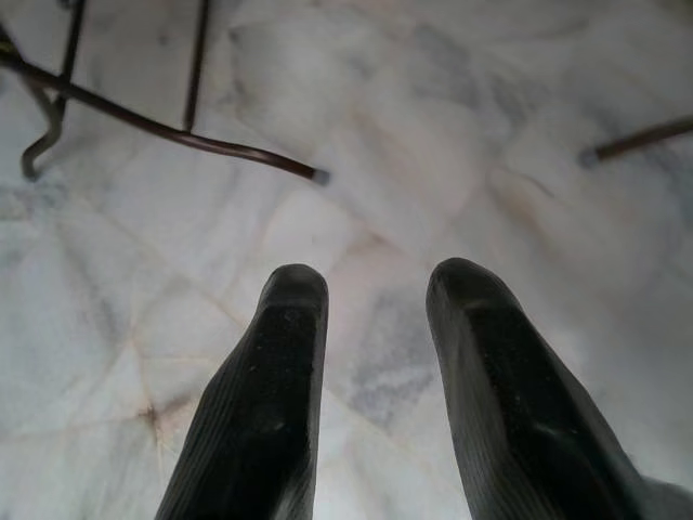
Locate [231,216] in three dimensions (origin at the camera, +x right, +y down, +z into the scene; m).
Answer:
(-0.214, -0.077, 0.793)

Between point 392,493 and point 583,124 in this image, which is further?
point 583,124

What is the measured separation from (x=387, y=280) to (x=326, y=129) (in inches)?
11.95

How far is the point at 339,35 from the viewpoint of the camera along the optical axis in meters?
0.83

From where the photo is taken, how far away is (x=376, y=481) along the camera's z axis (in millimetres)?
642

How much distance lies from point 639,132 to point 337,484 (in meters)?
0.75

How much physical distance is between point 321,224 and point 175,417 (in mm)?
402

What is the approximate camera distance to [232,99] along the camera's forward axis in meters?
0.84

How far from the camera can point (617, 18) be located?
0.79m

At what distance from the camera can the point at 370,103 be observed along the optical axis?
0.80 meters

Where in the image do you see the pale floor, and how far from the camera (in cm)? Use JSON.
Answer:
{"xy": [455, 130], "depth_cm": 75.9}

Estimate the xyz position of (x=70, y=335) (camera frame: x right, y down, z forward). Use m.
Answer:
(-0.522, 0.143, 0.818)

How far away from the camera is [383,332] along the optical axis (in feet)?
2.25

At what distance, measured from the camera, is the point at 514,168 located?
0.72 meters

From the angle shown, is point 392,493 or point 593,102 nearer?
point 392,493

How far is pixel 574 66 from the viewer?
77.5cm

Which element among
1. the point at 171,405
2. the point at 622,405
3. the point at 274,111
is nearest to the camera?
the point at 622,405

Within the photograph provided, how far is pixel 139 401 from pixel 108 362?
9.6 centimetres
